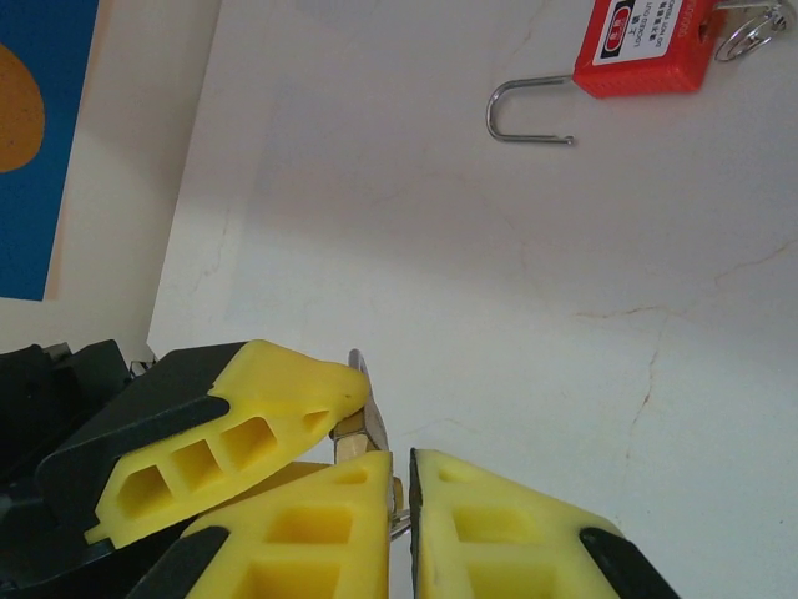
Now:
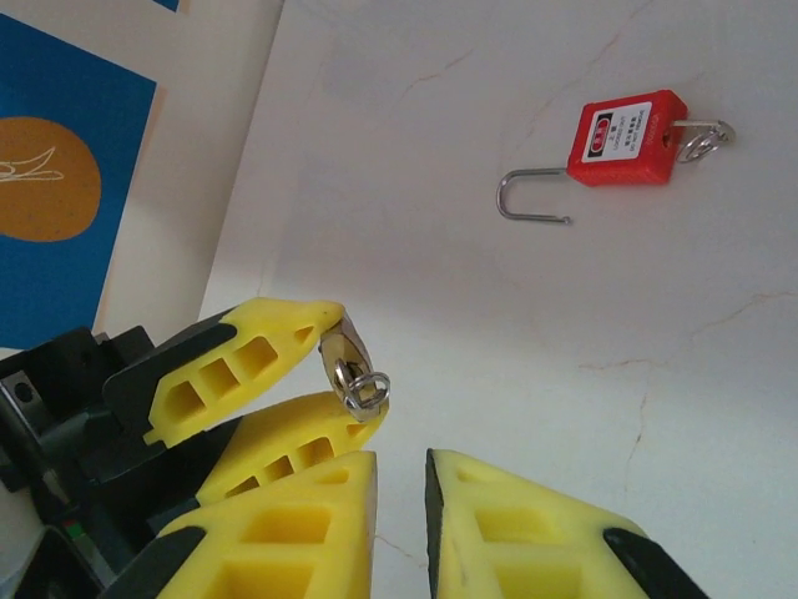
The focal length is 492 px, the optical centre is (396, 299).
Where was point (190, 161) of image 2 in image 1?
[146, 84]
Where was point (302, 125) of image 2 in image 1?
[268, 40]
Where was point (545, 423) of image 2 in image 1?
[536, 379]
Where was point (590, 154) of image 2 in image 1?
[604, 54]
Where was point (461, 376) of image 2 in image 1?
[442, 324]
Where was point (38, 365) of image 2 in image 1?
moved
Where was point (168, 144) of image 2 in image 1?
[120, 63]
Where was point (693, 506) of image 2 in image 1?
[708, 478]
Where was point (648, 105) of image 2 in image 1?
out of view
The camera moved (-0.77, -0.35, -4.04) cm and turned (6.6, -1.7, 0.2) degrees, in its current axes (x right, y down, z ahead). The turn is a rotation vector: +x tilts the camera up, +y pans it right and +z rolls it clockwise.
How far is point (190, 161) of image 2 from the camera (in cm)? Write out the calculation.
In image 1: (146, 84)
Lens distortion: small
Without the rotation = (146, 84) rotated by (-6.6, 1.7, -0.2) degrees = (173, 152)
Disparity in x = 173 - 190 = -17 px
Pixels from centre = 173 - 396 = -223 px
Depth = (focal length * move right - pixels from centre * move ahead) / disparity = (492 * (-0.77) - (-223) * (-4.04)) / (-17) = (-378.84 - 900.92) / (-17) = -1279.76 / (-17) = 75.3 cm
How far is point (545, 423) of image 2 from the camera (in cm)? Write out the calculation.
In image 1: (536, 379)
Lens distortion: small
Without the rotation = (536, 379) rotated by (-6.6, 1.7, -0.2) degrees = (556, 439)
Disparity in y = 439 - 423 = 16 px
Pixels from centre = 439 - 299 = 140 px
Depth = (focal length * move down - pixels from centre * move ahead) / disparity = (492 * (-0.35) - 140 * (-4.04)) / 16 = (-172.2 - (-565.6)) / 16 = 393.4 / 16 = 24.6 cm
